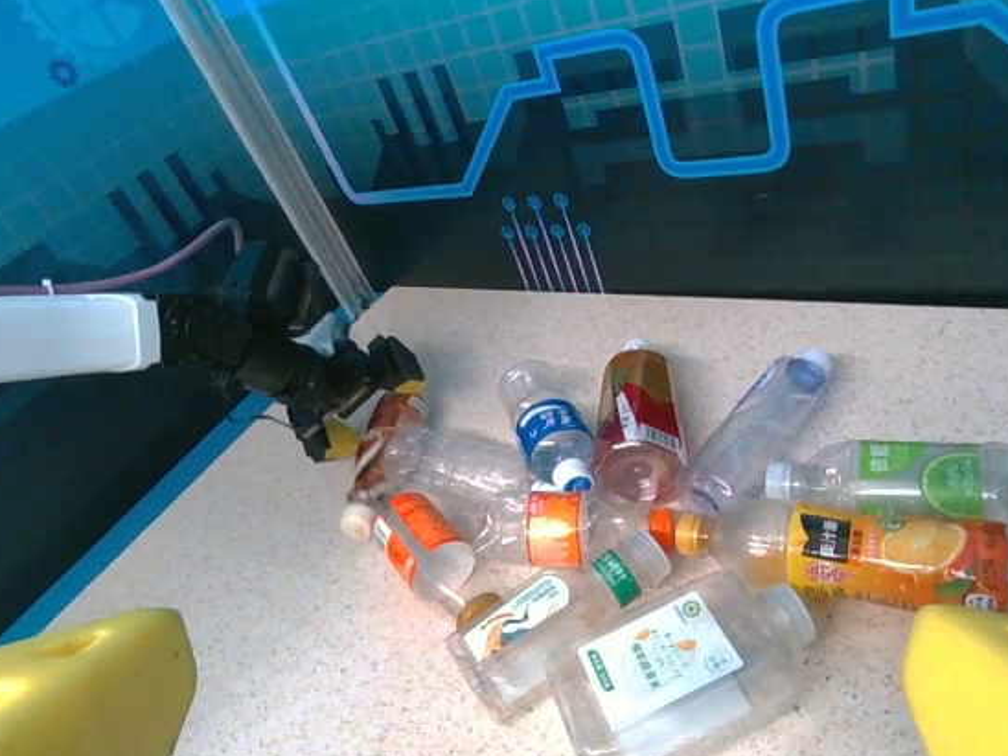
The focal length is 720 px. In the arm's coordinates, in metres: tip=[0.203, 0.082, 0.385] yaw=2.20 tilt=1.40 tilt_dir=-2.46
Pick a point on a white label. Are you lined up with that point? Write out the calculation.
White label: at (668, 652)
Where the gripper would land if it went straight down: below the image
Gap right in the image ≈ -0.023 m
Gap up in the image ≈ 0.197 m
Image right, in the arm's axes = (cos(yaw), sin(yaw)) = (cos(2.20), sin(2.20)) = (-0.589, 0.808)
Image up, in the arm's axes = (-sin(yaw), cos(yaw)) = (-0.808, -0.589)
Move = gap right × image right + gap up × image up = -0.023 × (-0.589, 0.808) + 0.197 × (-0.808, -0.589) = (-0.146, -0.135) m
Target = tip + move = (0.203, 0.082) + (-0.146, -0.135) = (0.057, -0.053) m
Length of the move = √((-0.146)² + (-0.135)²) = 0.199 m
Lined up (within 0.02 m)? 0.199 ≥ 0.02, so no
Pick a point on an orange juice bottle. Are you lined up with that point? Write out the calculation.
Orange juice bottle: at (832, 552)
Where the gripper would land if it went straight down: below the image
Gap right in the image ≈ 0.089 m
Gap up in the image ≈ 0.239 m
Image right, in the arm's axes = (cos(yaw), sin(yaw)) = (cos(2.20), sin(2.20)) = (-0.589, 0.808)
Image up, in the arm's axes = (-sin(yaw), cos(yaw)) = (-0.808, -0.589)
Move = gap right × image right + gap up × image up = 0.089 × (-0.589, 0.808) + 0.239 × (-0.808, -0.589) = (-0.246, -0.069) m
Target = tip + move = (0.203, 0.082) + (-0.246, -0.069) = (-0.043, 0.013) m
Length of the move = √((-0.246)² + (-0.069)²) = 0.255 m
Lined up (within 0.02 m)? 0.255 ≥ 0.02, so no
